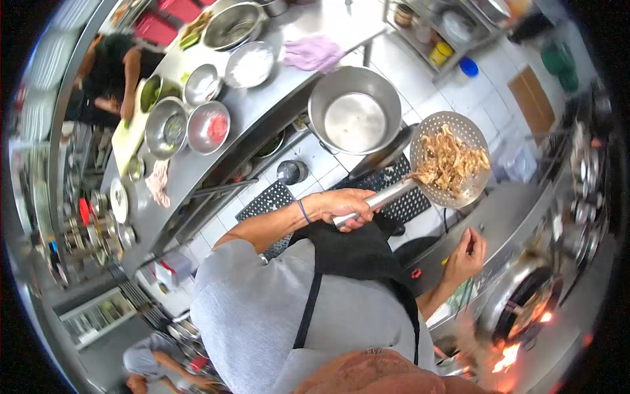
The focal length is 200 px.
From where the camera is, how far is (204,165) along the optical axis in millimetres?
671

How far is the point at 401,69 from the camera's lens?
124.8 centimetres

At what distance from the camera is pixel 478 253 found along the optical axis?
0.902 ft

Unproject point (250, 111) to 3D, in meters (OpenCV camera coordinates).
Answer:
(-0.199, -0.253, 0.598)

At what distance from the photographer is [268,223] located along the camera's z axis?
1.356 feet

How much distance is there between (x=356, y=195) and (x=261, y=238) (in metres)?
0.219

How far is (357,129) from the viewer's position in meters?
1.014

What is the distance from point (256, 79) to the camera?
1.747 ft

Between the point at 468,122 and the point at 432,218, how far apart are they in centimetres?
102.6

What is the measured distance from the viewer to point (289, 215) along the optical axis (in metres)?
0.418

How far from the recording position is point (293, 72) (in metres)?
0.537

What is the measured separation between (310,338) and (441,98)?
1613 millimetres

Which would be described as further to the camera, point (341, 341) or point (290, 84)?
point (290, 84)

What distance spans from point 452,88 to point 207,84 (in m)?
1.561

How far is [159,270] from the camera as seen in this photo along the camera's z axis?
1.482m

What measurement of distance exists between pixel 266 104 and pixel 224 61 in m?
0.213

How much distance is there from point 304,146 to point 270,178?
0.349 metres

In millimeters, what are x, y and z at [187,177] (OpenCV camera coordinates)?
(-488, -47, 684)

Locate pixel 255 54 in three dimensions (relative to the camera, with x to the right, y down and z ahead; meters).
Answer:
(-0.176, -0.423, 0.510)

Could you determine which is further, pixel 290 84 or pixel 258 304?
pixel 290 84
